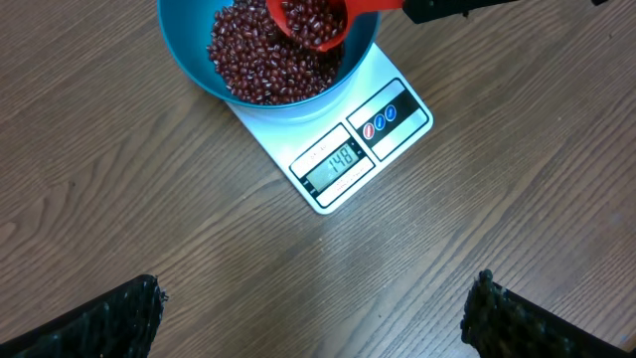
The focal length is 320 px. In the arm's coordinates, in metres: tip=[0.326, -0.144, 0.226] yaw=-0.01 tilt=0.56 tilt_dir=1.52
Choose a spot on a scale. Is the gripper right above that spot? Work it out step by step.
Scale: at (398, 129)
Where the gripper would land: (312, 237)
Gap right in the picture ≈ 0.085 m
Gap up in the picture ≈ 0.108 m
Picture right, in the arm's axes = (cos(yaw), sin(yaw)) = (cos(-0.01), sin(-0.01)) = (1.000, -0.010)
Picture up, in the arm's axes = (-sin(yaw), cos(yaw)) = (0.010, 1.000)
Move = gap right * picture right + gap up * picture up = 0.085 * (1.000, -0.010) + 0.108 * (0.010, 1.000) = (0.086, 0.107) m
Target = tip + move = (0.326, -0.144) + (0.086, 0.107) = (0.412, -0.037) m
Length of the move = sqrt(0.086^2 + 0.107^2) = 0.137 m
Lined up (within 0.02 m)? 0.137 >= 0.02, so no
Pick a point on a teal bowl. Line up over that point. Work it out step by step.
Teal bowl: at (184, 45)
Where the gripper would land: (312, 237)
Gap right in the picture ≈ -0.104 m
Gap up in the picture ≈ 0.155 m
Picture right, in the arm's axes = (cos(yaw), sin(yaw)) = (cos(-0.01), sin(-0.01)) = (1.000, -0.010)
Picture up, in the arm's axes = (-sin(yaw), cos(yaw)) = (0.010, 1.000)
Move = gap right * picture right + gap up * picture up = -0.104 * (1.000, -0.010) + 0.155 * (0.010, 1.000) = (-0.102, 0.156) m
Target = tip + move = (0.326, -0.144) + (-0.102, 0.156) = (0.224, 0.012) m
Length of the move = sqrt((-0.102)^2 + 0.156^2) = 0.186 m
Lined up to begin with (within 0.02 m)? 0.186 >= 0.02, so no
